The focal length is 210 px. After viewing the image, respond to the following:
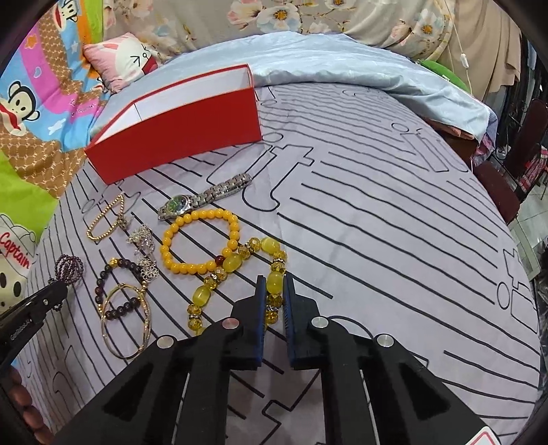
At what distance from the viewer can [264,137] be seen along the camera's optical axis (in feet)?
0.751

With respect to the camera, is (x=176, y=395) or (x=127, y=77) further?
(x=127, y=77)

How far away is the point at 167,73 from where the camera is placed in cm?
51.5

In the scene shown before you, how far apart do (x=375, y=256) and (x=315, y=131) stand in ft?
0.537

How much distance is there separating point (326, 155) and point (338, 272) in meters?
0.123

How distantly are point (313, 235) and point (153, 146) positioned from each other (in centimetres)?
20.1

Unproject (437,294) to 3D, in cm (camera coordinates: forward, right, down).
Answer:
(11.2, 11.4, 4.5)

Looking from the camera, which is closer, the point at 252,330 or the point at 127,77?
the point at 252,330

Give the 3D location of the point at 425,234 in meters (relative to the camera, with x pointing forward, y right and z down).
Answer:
(0.138, 0.119, 0.003)

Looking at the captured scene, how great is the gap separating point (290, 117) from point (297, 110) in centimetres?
2.9

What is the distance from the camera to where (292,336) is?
0.228 ft

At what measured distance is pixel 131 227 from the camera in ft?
0.578

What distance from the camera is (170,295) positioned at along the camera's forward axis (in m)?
0.135

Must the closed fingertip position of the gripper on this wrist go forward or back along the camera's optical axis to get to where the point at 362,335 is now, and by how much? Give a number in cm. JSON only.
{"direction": "back", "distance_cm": 2.1}

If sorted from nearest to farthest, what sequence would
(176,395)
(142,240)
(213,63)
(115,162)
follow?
(176,395)
(142,240)
(115,162)
(213,63)

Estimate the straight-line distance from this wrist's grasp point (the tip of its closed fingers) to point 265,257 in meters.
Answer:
0.026

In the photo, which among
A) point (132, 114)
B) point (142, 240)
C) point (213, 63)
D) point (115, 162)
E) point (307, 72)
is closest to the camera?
point (142, 240)

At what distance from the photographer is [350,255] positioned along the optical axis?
5.46 inches

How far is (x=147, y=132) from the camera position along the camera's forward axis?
185mm

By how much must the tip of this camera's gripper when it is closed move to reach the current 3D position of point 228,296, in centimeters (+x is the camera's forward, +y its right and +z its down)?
(0.3, -3.2, 0.7)

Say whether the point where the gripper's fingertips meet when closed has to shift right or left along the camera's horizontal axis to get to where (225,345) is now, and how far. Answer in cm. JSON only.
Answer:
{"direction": "left", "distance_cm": 1.8}

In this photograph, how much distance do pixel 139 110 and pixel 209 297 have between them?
0.383 m

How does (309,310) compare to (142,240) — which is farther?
(142,240)

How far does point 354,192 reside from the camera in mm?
169

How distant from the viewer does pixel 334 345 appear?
0.060 meters

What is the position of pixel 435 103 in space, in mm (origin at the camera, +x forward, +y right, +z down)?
(319, 372, -295)

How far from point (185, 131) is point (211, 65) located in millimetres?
442
